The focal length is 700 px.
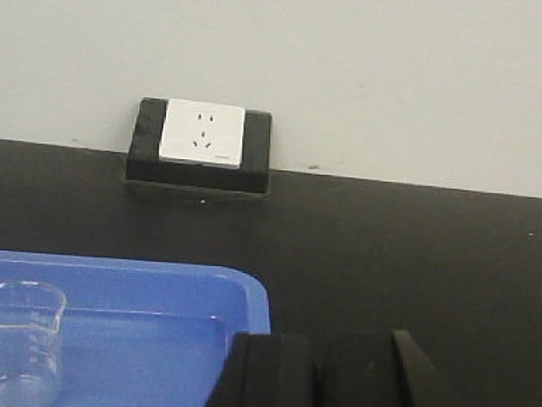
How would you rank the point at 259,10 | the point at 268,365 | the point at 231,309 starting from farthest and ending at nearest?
1. the point at 259,10
2. the point at 231,309
3. the point at 268,365

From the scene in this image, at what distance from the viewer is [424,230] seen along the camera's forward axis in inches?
26.74

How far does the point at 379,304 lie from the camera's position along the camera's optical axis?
53.0 centimetres

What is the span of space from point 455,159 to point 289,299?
37.3 cm

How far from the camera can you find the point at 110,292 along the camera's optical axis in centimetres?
47.9

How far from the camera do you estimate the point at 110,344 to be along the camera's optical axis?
44.9 cm

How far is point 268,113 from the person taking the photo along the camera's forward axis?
78.7 centimetres

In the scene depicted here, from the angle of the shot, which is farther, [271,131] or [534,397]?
[271,131]

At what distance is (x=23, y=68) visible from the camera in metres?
0.770

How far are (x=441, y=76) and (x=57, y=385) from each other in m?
0.549

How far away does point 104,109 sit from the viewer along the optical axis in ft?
2.583

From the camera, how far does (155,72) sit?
0.773 meters

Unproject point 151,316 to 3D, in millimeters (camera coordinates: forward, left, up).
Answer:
(481, 81, -77)

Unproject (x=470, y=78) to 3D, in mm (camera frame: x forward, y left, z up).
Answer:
(777, -227, 143)

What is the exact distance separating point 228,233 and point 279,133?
21.0 centimetres

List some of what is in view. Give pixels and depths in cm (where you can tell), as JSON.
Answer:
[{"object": "small clear glass beaker", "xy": [14, 349]}, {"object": "blue plastic tub", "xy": [151, 306], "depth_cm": 48.4}]

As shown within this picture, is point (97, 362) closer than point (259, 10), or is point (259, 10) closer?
point (97, 362)

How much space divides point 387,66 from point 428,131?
92 mm
